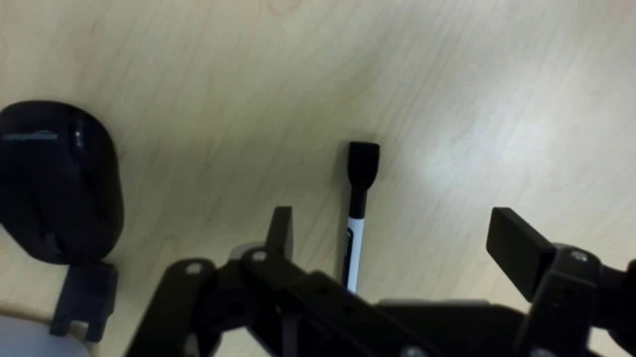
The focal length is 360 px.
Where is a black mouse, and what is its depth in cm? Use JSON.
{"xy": [60, 186], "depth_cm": 18.9}
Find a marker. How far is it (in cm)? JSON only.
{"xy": [363, 162], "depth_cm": 22.0}
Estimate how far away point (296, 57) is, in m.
0.214
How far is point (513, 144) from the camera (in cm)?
23.3
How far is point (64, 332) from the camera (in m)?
0.224
